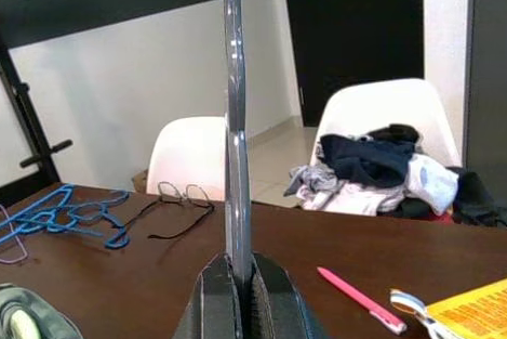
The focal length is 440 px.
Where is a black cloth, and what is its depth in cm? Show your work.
Position in the image: (369, 163)
Endpoints: (322, 157), (407, 166)
Apparent span = sqrt((407 - 322)^2 + (166 - 157)^2) = 85 px
Real span ≈ 18.8 cm
Distance from the camera = focal length * real span / apparent span = 440 * 18.8 / 85 = 97.3 cm
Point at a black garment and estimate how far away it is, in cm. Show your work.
Position in the image: (395, 132)
Endpoints: (373, 131), (418, 134)
Apparent span = sqrt((418 - 373)^2 + (134 - 131)^2) = 45 px
Real span ≈ 9.9 cm
Distance from the camera = focal length * real span / apparent span = 440 * 9.9 / 45 = 96.8 cm
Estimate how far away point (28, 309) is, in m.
0.449
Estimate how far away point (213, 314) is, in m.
0.081
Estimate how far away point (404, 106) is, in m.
1.043
